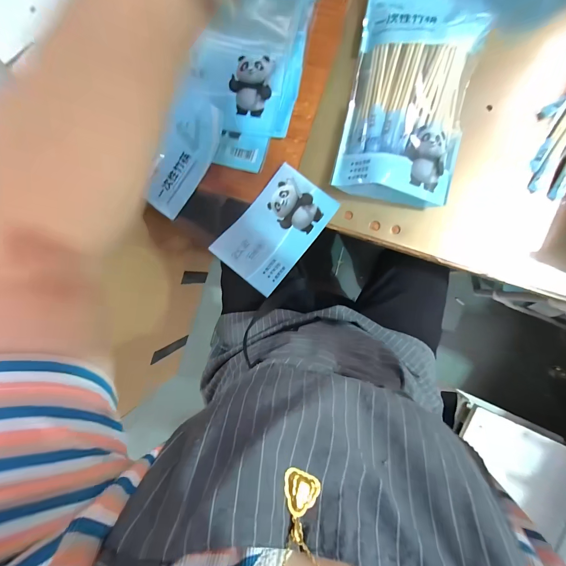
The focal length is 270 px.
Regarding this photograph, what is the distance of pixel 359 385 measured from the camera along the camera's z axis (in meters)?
0.23

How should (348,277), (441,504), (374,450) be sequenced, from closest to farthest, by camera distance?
(441,504)
(374,450)
(348,277)

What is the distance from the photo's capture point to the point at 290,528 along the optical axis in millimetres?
156

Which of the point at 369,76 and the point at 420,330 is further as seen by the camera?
the point at 420,330

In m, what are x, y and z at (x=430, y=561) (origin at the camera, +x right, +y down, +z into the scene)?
(0.080, 0.152, 0.149)

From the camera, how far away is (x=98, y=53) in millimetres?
112

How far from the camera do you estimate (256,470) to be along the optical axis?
6.27 inches

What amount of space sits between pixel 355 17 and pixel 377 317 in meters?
0.51

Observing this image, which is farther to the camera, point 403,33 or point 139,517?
point 403,33

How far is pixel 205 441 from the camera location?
0.19 meters

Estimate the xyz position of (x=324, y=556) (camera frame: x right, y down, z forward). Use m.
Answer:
(0.023, 0.150, 0.150)

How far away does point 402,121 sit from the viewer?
403 mm

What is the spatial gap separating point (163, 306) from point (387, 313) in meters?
0.57

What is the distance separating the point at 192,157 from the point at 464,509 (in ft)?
1.73

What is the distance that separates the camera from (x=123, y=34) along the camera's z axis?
11.3 cm

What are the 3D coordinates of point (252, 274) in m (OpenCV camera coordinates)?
(-0.053, -0.014, 0.472)

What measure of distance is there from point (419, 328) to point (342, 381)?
353mm

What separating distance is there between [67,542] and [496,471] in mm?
965

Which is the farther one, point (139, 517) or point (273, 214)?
point (273, 214)

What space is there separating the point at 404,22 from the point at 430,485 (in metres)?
0.59

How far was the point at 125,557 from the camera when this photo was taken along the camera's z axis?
0.427ft

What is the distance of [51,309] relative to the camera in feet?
0.65

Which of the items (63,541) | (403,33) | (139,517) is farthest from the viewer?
(403,33)
